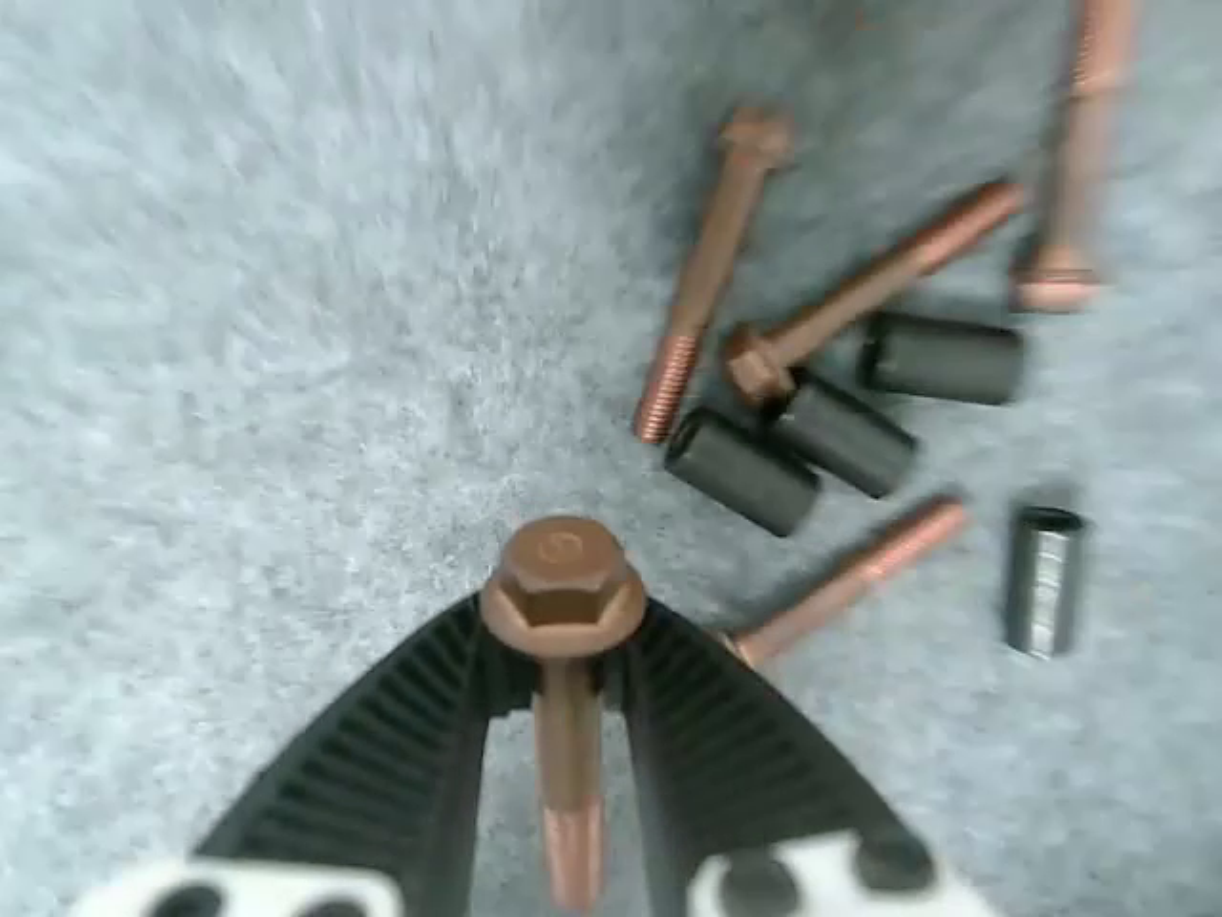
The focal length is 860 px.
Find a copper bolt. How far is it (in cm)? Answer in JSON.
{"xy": [757, 138], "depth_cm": 17.8}
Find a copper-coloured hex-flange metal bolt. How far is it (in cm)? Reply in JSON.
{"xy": [562, 600], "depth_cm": 11.2}
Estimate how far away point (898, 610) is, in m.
0.230
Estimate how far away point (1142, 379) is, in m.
0.215
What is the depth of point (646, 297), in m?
0.201
